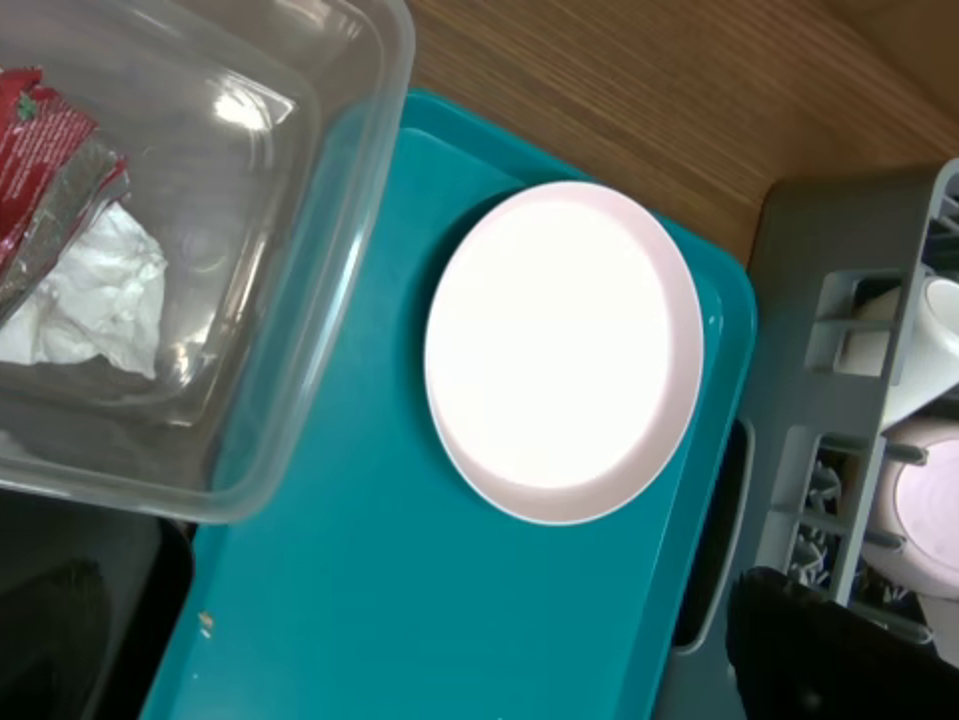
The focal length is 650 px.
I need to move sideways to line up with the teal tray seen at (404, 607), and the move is 1.0 cm left.
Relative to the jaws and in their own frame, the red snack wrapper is 13.3 cm left, 3.4 cm up and 14.6 cm forward.
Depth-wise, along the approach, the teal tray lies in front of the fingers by 18.4 cm.
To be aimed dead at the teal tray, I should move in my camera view down.
